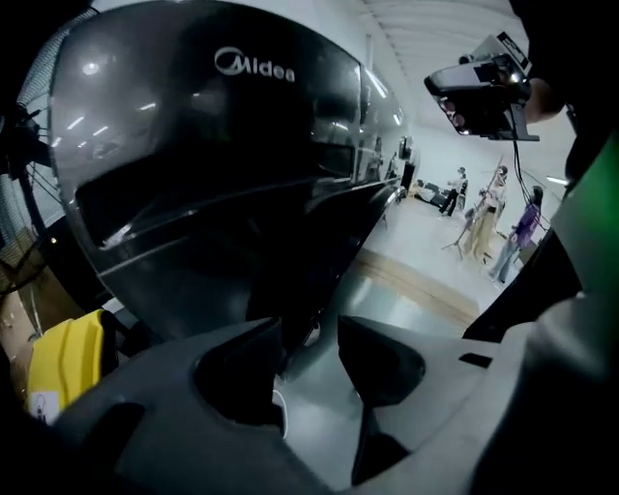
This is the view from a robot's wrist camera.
the spot at [397, 343] distance from lens (centimetres) = 5.1
depth to the spot at [401, 350] (centimetres) = 4.6
real distance the spot at [401, 350] to the spot at [397, 343] (centimetres) = 0.5
